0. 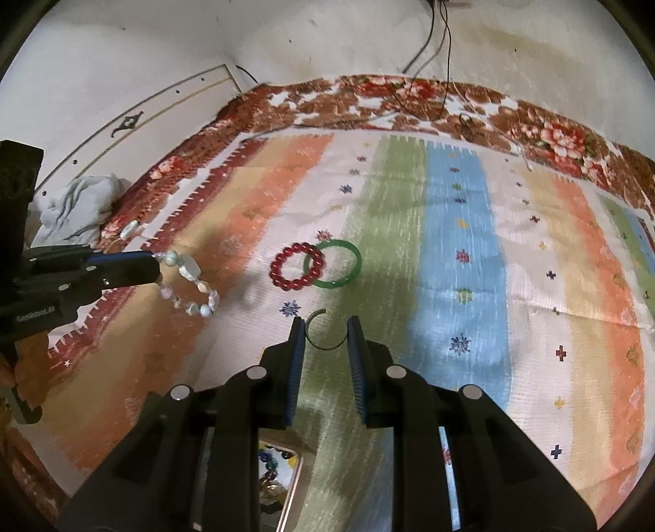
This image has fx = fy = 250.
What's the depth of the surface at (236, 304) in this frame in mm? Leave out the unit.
291

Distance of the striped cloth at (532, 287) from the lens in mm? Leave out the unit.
242

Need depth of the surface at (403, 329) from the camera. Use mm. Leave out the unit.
247

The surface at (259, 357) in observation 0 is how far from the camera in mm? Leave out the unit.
245

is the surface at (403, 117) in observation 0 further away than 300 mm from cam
yes

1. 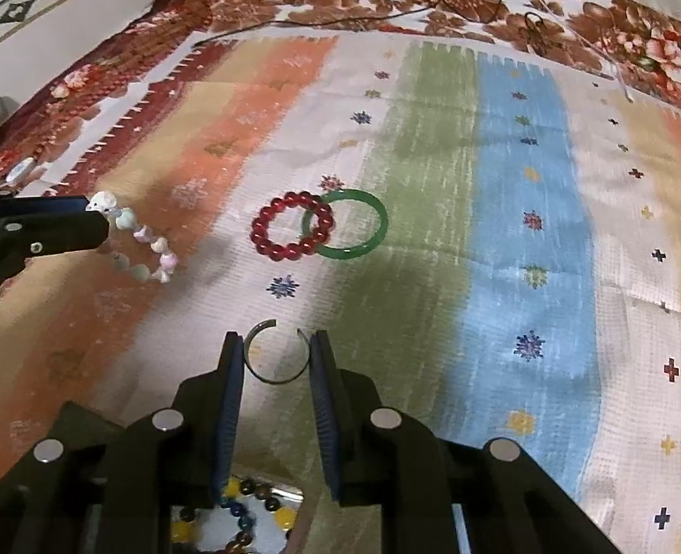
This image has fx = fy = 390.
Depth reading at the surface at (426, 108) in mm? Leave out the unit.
427

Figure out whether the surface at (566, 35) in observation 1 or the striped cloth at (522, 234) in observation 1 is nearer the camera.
striped cloth at (522, 234) in observation 1

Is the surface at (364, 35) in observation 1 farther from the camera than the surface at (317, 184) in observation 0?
yes

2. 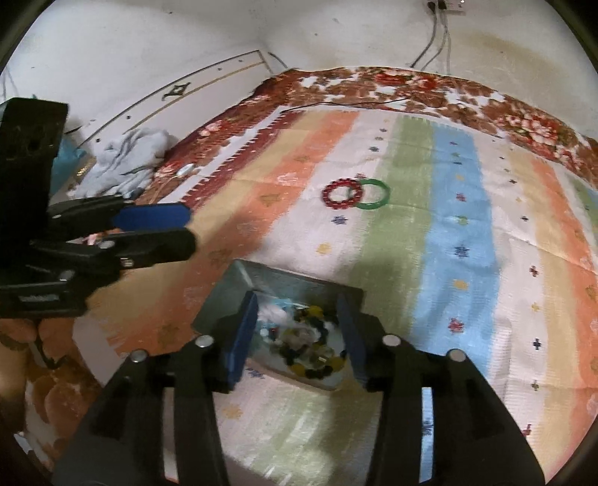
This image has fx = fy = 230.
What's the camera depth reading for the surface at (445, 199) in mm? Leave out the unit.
329

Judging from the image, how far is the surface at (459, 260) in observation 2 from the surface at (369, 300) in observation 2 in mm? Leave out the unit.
142

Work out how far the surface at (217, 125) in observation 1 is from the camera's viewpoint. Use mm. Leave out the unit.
431

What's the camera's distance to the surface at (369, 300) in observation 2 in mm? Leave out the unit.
253

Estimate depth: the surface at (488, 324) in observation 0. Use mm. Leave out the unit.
229

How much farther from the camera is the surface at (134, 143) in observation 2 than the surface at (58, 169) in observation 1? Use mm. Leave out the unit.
117

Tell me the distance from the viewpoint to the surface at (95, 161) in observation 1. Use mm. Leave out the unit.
416

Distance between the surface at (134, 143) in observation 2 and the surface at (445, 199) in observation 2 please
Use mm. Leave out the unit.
821

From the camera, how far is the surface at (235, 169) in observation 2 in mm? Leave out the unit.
507

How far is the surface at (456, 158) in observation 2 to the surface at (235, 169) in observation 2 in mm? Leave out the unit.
513

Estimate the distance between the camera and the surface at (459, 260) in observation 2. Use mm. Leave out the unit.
256

